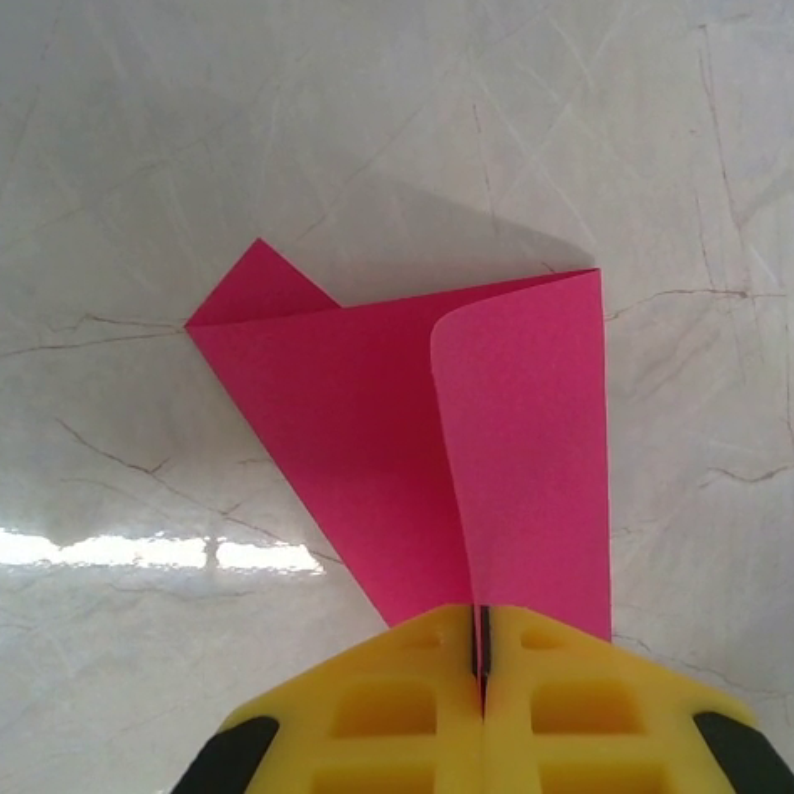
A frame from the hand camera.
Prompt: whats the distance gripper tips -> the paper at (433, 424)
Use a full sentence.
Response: Distance from the claw tips to the paper at (433, 424) is estimated at 0.047 meters.

